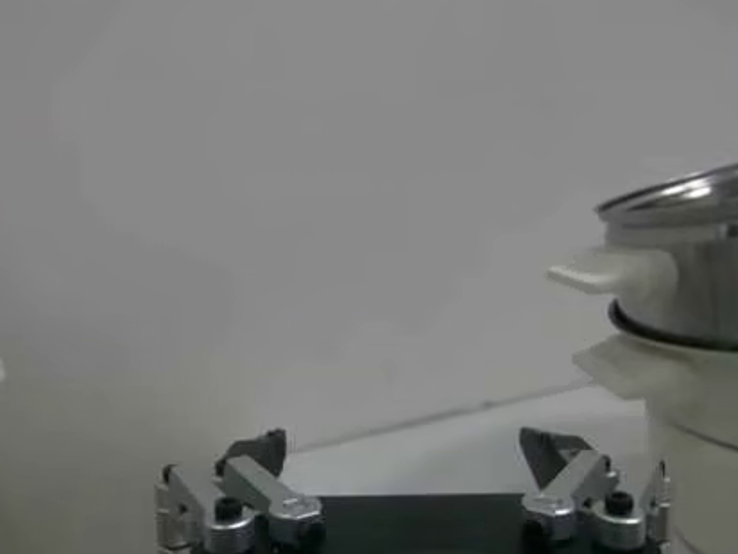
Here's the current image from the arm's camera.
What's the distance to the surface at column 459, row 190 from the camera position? 660mm.
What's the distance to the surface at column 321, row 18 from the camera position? 638mm.
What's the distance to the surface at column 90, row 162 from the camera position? 659mm.
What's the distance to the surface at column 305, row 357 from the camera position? 686mm.
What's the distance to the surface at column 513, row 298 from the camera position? 676mm.
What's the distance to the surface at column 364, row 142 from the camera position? 654mm.
